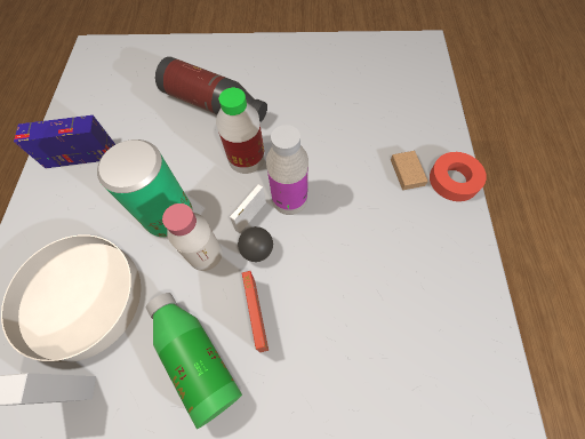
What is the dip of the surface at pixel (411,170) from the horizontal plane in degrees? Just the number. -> 0
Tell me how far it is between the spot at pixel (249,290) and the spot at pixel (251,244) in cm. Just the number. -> 5
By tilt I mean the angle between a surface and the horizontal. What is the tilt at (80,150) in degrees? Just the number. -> 90
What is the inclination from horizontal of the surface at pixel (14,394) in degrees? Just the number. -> 0
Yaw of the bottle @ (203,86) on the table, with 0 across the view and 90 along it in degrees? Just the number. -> 28
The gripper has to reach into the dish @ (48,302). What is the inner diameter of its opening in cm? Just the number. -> 14
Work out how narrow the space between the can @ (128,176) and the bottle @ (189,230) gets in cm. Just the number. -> 2
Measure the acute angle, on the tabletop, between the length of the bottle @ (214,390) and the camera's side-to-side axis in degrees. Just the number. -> 54
